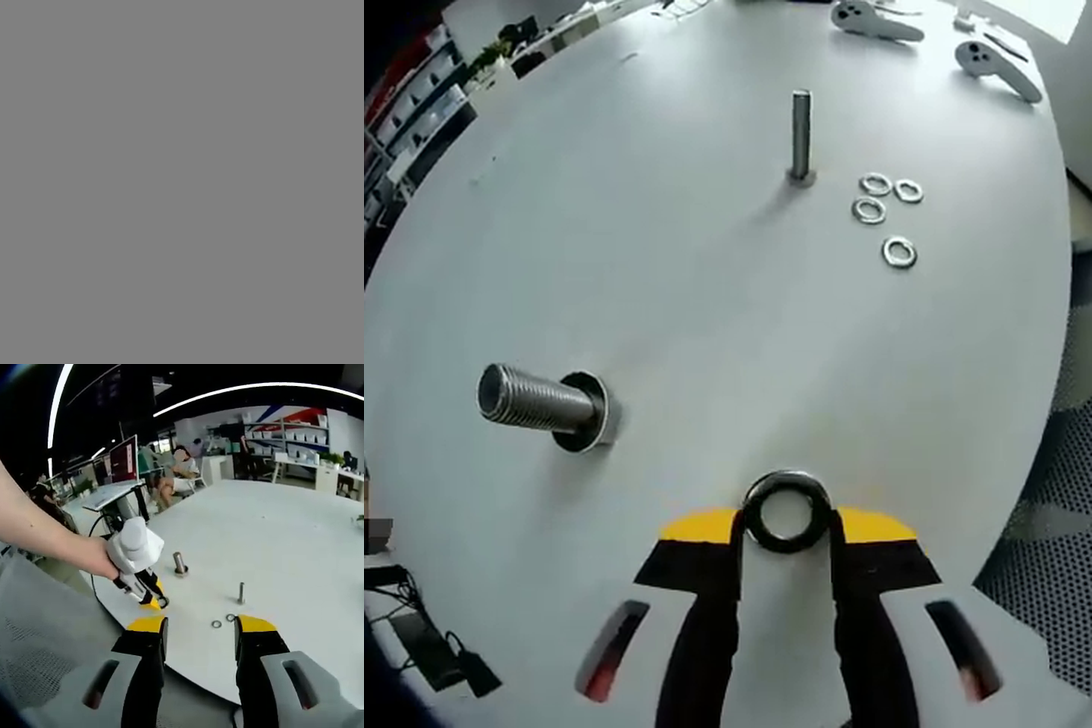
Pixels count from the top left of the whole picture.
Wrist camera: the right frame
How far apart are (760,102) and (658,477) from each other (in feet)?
0.862

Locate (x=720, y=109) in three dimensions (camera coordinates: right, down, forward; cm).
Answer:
(-1.5, -19.5, 19.2)

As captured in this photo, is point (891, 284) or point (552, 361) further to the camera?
point (552, 361)

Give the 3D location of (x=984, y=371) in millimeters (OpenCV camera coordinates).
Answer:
(117, 3, 113)

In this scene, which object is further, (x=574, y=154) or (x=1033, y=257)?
(x=574, y=154)

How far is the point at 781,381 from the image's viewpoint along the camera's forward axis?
0.427 ft

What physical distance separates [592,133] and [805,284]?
249 millimetres

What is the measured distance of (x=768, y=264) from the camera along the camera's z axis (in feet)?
0.478

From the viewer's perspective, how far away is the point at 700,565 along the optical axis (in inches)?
2.86

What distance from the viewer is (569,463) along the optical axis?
13.9cm

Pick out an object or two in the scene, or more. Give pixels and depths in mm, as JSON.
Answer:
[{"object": "thinner stud", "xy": [799, 137], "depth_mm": 125}, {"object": "thick threaded stud", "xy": [534, 399], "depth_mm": 92}, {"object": "large washer", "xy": [784, 511], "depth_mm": 117}, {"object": "white table", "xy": [652, 274], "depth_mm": 156}]

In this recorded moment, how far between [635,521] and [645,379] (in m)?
0.063

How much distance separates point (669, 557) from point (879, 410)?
9.6 cm

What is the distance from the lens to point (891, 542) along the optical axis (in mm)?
69

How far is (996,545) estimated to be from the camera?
0.092m

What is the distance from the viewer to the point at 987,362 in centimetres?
11.4

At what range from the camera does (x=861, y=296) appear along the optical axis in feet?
0.438

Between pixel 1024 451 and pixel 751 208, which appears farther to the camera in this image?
pixel 751 208
